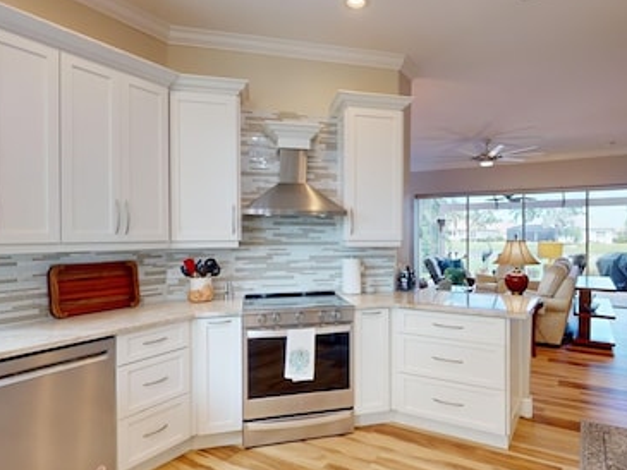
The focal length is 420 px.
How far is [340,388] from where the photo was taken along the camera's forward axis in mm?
2869

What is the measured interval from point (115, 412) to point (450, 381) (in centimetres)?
200

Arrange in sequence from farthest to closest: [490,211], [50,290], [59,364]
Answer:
[490,211]
[50,290]
[59,364]

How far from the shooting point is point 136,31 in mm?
3079

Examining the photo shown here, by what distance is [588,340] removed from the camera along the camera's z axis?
191 inches

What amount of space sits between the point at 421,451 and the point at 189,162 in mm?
2442

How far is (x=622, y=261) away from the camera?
831 centimetres

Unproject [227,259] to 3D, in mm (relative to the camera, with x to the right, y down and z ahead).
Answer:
(-624, 190, 3317)

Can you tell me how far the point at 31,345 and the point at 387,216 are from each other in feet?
7.35

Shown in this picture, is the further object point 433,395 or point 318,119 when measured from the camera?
point 318,119

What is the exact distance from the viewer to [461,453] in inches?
100

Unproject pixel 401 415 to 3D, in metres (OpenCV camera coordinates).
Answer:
(0.65, 1.30, 2.96)

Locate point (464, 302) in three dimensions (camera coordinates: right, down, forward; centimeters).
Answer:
(108, 48, 284)

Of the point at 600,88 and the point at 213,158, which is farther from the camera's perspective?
the point at 600,88

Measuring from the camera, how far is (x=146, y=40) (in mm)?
3142

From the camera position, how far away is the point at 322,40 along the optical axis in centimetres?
321

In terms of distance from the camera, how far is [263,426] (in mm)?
2770

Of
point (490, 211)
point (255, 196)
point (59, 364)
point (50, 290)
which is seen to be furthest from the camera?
point (490, 211)

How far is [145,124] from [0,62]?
760mm

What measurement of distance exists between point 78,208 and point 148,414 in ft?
4.01

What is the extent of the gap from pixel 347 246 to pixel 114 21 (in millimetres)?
2211

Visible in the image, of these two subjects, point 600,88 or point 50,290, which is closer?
point 50,290

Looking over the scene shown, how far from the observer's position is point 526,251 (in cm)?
400
